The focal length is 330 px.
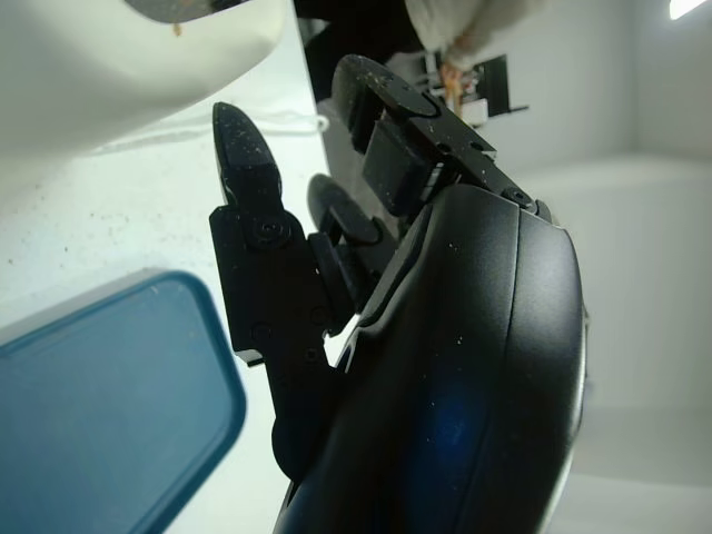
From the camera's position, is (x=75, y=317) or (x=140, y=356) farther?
(x=140, y=356)

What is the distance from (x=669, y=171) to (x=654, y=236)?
551 millimetres

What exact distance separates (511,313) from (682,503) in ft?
13.12

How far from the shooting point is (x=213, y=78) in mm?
101

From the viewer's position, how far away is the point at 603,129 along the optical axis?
3123 millimetres

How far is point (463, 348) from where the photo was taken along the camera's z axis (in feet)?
0.19

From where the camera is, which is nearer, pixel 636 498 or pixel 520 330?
pixel 520 330

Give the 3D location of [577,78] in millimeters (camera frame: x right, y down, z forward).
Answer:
(2216, -1728, 3122)

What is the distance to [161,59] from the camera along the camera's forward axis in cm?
8.2

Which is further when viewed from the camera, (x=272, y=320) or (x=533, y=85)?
(x=533, y=85)

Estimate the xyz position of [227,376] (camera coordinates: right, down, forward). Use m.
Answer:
(-0.106, 0.105, 0.303)

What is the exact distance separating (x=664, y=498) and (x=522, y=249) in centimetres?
398.1

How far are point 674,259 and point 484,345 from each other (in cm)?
393.2

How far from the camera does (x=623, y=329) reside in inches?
120.43

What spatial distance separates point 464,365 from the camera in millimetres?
57

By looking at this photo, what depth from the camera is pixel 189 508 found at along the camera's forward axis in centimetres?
26.3

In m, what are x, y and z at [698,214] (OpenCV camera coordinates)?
(2.944, -0.389, 2.690)

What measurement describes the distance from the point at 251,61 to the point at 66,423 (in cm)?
22.1

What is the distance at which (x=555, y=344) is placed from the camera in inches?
2.40

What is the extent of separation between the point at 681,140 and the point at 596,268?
4.293ft

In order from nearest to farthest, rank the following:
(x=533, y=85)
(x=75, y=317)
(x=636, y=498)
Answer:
(x=75, y=317), (x=636, y=498), (x=533, y=85)

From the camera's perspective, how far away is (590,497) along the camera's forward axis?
107.42 inches

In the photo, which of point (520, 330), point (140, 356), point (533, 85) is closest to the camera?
point (520, 330)
